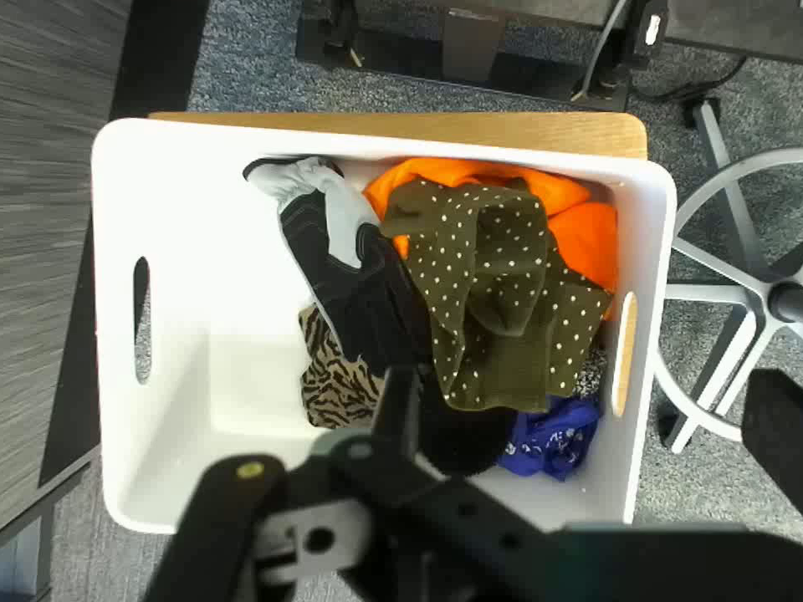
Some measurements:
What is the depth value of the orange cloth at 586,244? Approx. 50.7 cm
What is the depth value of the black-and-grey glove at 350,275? Approx. 52.7 cm
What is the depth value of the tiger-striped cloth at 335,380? Approx. 55.6 cm
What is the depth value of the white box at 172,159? Approx. 46.3 cm
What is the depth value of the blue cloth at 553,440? Approx. 53.8 cm
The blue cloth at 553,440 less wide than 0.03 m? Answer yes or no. No
